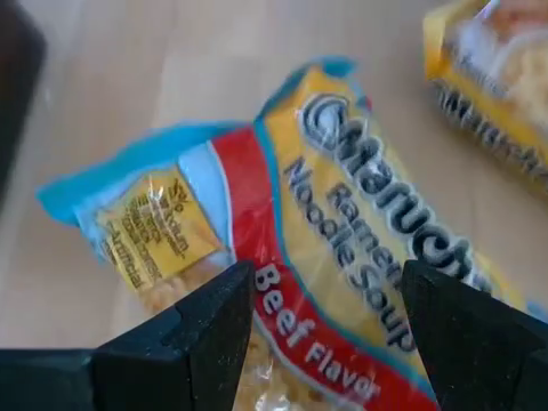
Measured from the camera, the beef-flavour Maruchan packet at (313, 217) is 11.0 centimeters away.
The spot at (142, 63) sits 18.1 centimeters from the camera.
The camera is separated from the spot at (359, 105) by 12.0 centimeters.
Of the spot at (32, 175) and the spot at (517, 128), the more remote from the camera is the spot at (32, 175).
